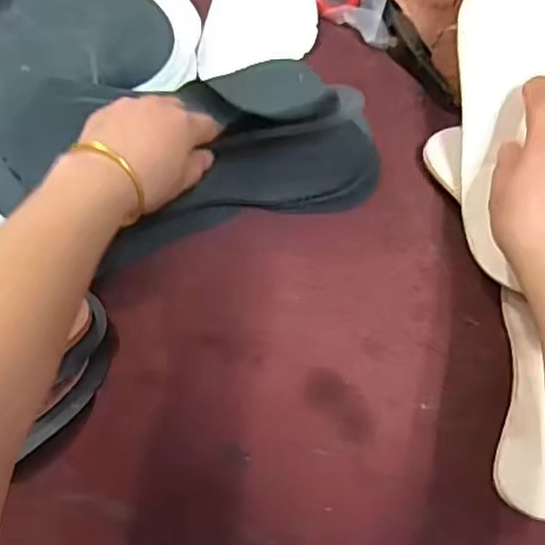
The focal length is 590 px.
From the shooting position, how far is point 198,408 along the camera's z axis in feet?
1.465

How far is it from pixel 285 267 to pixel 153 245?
11.1cm

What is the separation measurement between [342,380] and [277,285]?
9.3 centimetres

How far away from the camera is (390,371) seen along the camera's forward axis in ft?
1.551

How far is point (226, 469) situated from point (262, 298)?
0.141 m

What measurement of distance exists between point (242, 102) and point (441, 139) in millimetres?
170

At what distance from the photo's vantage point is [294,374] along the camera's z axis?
462 millimetres

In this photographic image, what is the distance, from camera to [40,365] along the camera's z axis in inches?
10.34

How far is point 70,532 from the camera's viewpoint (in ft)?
1.235

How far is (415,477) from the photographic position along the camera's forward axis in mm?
442

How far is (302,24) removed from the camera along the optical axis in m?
0.605

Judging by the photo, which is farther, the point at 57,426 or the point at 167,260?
the point at 167,260

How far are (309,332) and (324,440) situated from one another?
86 mm

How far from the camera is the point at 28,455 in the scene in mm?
393

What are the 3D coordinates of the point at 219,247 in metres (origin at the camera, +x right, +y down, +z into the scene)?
(-0.047, -0.017, 0.507)

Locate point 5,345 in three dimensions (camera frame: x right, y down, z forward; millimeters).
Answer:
(-117, 32, 245)

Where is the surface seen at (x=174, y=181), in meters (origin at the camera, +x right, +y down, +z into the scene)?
(-0.069, -0.058, 0.420)

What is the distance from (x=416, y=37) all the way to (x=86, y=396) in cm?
41.9

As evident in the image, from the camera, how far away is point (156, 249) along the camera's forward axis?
49.9 cm
